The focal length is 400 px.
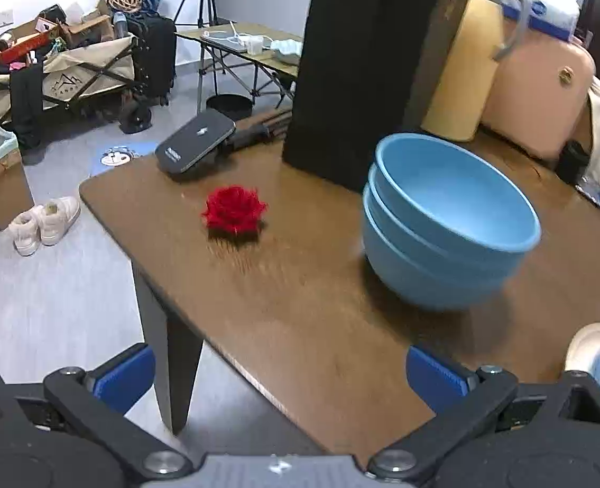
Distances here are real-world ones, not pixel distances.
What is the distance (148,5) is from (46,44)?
0.699 m

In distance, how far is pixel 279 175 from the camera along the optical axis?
470mm

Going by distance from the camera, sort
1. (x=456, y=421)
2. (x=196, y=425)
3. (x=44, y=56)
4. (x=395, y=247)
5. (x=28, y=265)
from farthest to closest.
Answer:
(x=44, y=56)
(x=28, y=265)
(x=196, y=425)
(x=395, y=247)
(x=456, y=421)

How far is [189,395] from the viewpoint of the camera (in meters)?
0.764

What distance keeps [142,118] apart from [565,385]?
7.110 feet

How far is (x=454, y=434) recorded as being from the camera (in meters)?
0.067

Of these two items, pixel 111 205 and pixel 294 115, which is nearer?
pixel 111 205

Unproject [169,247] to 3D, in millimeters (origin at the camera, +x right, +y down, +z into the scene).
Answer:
(-121, 3, 357)

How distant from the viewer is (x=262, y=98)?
2167 millimetres

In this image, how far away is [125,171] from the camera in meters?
0.434

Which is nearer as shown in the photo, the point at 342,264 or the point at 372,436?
the point at 372,436

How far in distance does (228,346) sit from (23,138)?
1.815 m

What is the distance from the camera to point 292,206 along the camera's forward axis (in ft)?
1.417

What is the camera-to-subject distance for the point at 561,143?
609mm

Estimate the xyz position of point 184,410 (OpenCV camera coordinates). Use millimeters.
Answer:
(-258, 375, 814)

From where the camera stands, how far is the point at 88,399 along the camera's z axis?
0.242 feet

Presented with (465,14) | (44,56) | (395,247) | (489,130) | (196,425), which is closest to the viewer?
(395,247)

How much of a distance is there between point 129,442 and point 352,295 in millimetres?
301

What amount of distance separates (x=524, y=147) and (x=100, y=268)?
1.291 metres

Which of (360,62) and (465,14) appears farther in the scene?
(465,14)

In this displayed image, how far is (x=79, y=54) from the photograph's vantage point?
1476 mm

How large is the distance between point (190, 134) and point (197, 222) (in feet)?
0.400

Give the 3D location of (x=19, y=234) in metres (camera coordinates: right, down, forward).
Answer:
(-1.026, -0.040, 1.194)
